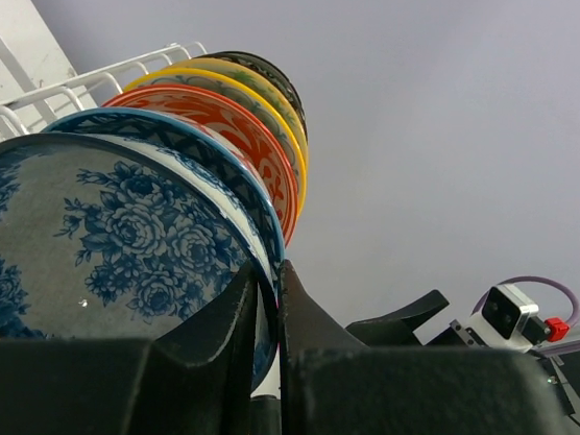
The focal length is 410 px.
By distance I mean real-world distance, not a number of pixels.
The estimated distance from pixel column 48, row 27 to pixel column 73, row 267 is 58.9 centimeters.
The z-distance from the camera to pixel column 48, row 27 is 59.6 centimeters.
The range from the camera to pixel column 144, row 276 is 17.2 centimeters.
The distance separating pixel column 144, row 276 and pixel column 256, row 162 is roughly 7.3 centimeters.
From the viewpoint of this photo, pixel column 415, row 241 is 70.5 centimeters away.
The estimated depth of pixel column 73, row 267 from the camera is 16.8 centimeters.
